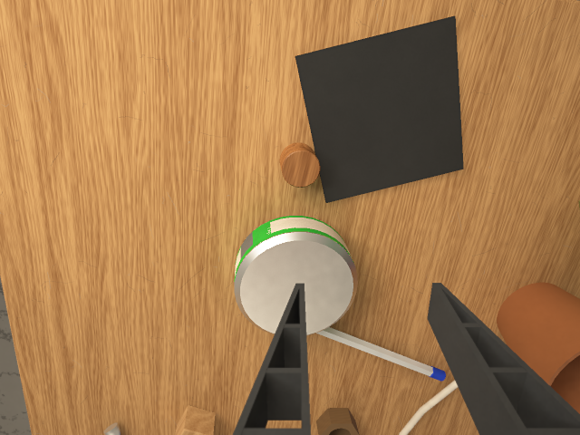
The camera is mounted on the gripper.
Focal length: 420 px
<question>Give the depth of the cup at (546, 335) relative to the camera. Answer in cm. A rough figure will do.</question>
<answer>The cup at (546, 335) lies at roughly 29cm from the camera.</answer>
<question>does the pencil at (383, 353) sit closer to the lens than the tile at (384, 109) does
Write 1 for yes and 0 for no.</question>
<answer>0</answer>
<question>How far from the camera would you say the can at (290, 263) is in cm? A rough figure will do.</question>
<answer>Measured from the camera, the can at (290, 263) is 27cm away.</answer>
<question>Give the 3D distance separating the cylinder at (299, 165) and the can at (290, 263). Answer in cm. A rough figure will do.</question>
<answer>Between the cylinder at (299, 165) and the can at (290, 263), the distance is 6cm.</answer>
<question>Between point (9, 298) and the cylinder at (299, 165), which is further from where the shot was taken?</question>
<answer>Of the cylinder at (299, 165) and point (9, 298), the more remote from the camera is point (9, 298).</answer>
